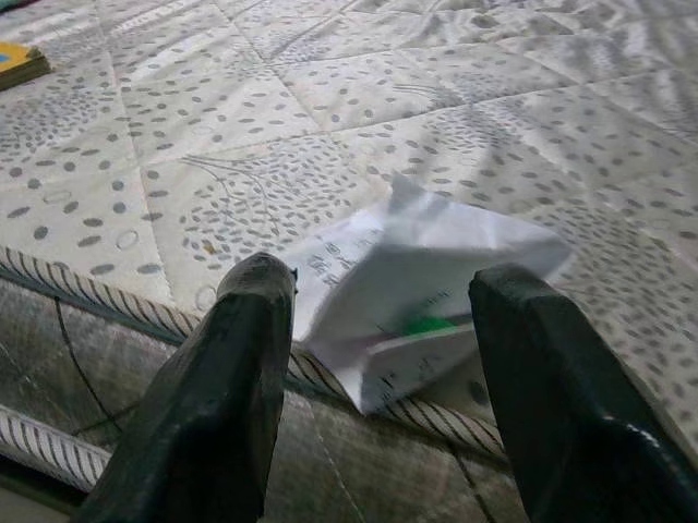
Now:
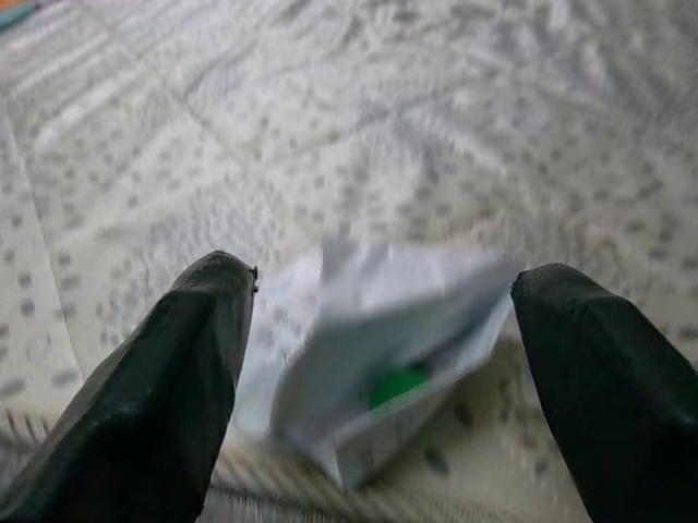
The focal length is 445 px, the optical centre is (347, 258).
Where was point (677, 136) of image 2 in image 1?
out of view
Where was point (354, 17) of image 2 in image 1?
[435, 16]
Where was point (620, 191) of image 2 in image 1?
[675, 203]
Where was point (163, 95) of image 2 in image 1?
[250, 54]
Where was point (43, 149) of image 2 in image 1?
[138, 83]
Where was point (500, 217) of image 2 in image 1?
[557, 206]
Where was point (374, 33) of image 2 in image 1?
[453, 32]
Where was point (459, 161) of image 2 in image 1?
[524, 154]
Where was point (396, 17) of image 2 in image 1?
[475, 22]
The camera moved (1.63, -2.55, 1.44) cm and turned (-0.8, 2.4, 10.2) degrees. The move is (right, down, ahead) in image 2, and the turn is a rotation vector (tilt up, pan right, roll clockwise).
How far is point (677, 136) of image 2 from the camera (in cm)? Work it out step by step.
Match in image 1: out of view, so can't triangulate
Estimated depth: about 23.6 cm
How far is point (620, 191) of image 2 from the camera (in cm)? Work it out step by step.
Match in image 1: (675, 203)
Lens distortion: small
Without the rotation = (675, 203) rotated by (0.8, -2.4, -10.2) degrees = (633, 144)
Disparity in y = 144 - 191 = -47 px
Pixels from centre = 144 - 258 = -114 px
Depth = (focal length * move down - pixels from centre * move ahead) / disparity = (445 * (-2.55) - (-114) * 1.44) / (-47) = (-1134.75 - (-164.16)) / (-47) = -970.59 / (-47) = 20.7 cm
